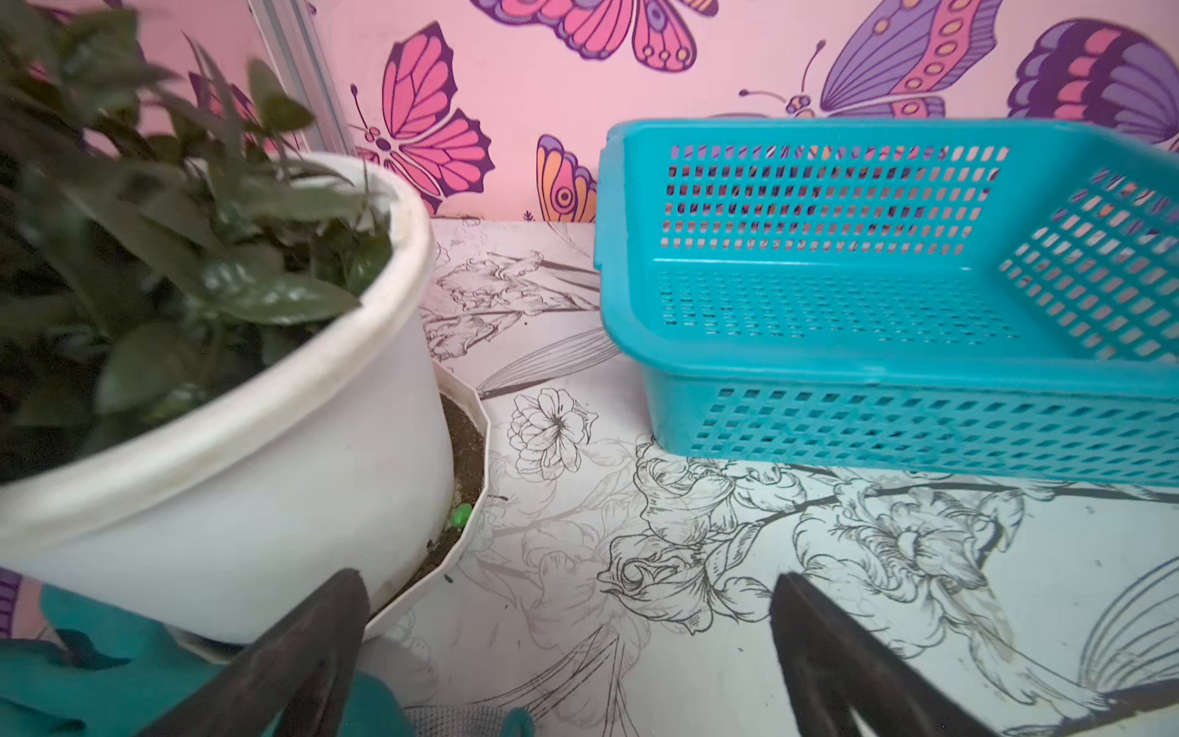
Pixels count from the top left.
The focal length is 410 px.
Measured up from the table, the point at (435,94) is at 100 mm.
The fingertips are 99 mm off the table.
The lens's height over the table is 202 mm.
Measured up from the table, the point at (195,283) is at 149 mm.
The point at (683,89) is 107 mm above the table.
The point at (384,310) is 137 mm above the table.
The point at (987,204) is 56 mm above the table.
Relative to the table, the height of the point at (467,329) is 0 mm.
